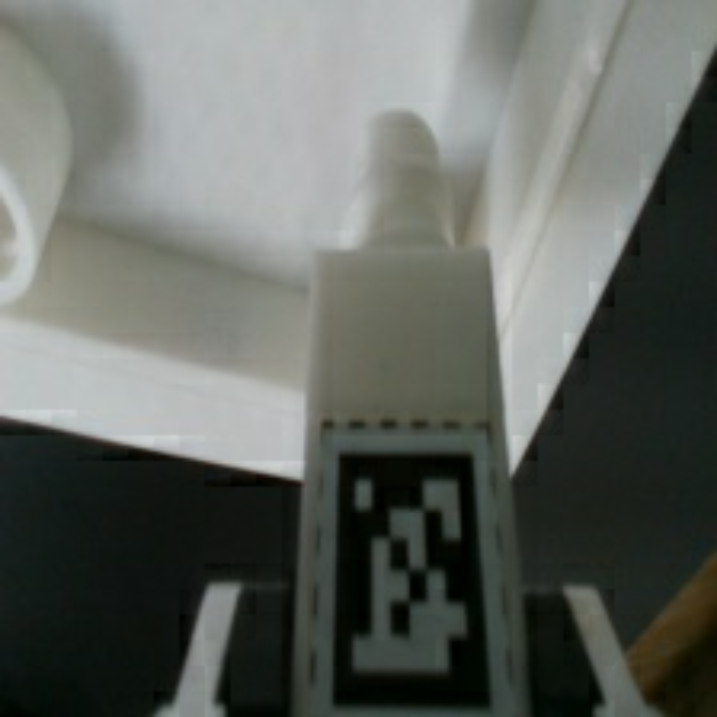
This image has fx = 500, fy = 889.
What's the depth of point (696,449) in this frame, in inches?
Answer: Point (696,449) sits about 8.6 in away.
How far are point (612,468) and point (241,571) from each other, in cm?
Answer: 17.8 cm
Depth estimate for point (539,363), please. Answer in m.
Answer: Maybe 0.149 m.
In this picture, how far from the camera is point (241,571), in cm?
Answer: 25.8 cm from the camera.
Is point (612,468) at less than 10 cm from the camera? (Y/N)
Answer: N
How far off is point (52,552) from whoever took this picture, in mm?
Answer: Roughly 247 mm from the viewpoint.
